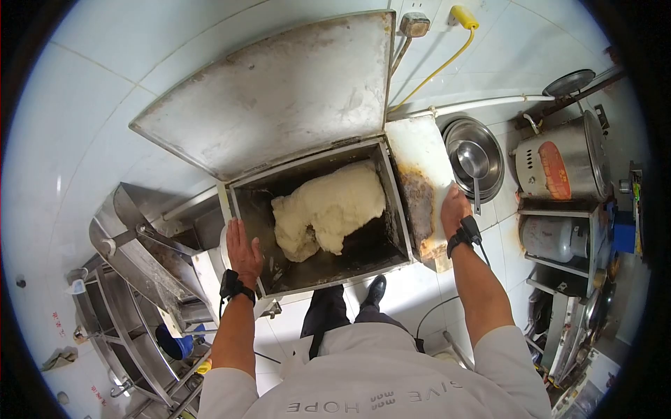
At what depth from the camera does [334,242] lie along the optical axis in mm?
650

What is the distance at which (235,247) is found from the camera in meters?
0.494

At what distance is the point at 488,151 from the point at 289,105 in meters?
0.863

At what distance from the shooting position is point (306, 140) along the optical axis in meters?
0.458

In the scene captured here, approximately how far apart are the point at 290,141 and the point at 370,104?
187mm

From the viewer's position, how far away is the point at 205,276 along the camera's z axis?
52.5 cm

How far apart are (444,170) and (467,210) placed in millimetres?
115

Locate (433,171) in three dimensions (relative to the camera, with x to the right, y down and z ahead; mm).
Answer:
(259, -107, 479)

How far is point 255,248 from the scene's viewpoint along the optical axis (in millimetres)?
505

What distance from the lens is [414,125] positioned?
0.476 m

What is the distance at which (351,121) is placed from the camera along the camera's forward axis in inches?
16.47

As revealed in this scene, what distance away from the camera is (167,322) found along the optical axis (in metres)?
0.558

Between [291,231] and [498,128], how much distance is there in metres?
1.655

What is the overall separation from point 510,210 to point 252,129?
1759 millimetres

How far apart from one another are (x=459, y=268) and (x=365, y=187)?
1.085ft

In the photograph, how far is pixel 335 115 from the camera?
389 mm

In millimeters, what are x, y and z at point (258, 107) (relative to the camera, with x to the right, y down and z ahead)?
(-115, -177, 309)

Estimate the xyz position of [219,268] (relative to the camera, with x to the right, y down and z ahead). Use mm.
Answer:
(-318, 155, 554)
